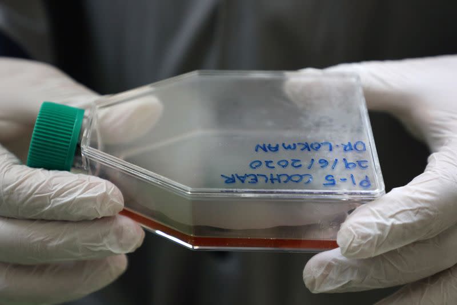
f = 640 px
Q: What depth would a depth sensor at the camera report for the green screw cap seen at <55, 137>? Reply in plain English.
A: The camera is 261 millimeters from the green screw cap seen at <55, 137>.
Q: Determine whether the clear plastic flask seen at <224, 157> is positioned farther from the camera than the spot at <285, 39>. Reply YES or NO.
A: NO
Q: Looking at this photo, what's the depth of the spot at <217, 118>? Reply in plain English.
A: About 286 millimeters.
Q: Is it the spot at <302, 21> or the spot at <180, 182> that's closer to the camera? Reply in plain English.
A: That would be the spot at <180, 182>.
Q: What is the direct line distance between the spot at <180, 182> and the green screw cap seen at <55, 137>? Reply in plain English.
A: I'd say 56 millimeters.
